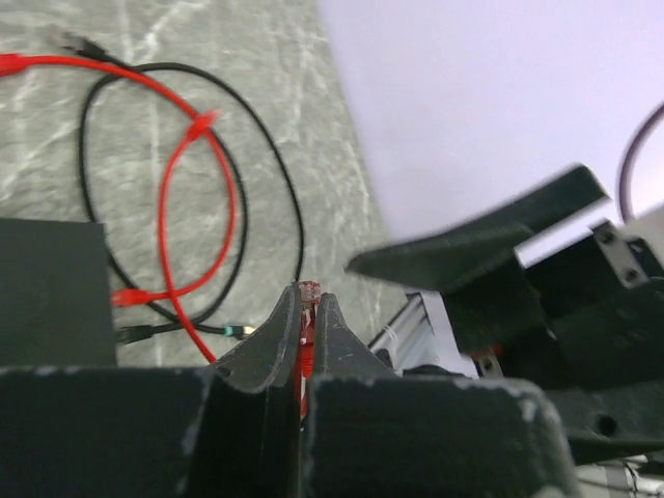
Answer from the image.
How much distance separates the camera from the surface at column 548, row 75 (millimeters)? 578
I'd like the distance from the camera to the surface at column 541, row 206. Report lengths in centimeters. 18.9
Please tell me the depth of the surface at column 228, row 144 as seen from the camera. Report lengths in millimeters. 457
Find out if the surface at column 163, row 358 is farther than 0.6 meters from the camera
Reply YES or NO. NO.
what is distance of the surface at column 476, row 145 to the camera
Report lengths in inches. 25.9
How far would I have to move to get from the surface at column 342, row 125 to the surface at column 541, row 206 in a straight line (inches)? 20.9
